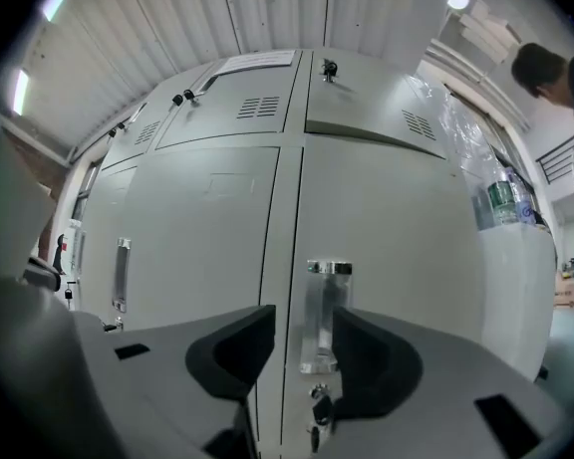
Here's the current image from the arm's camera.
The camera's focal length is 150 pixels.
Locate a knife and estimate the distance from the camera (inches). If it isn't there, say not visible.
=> not visible
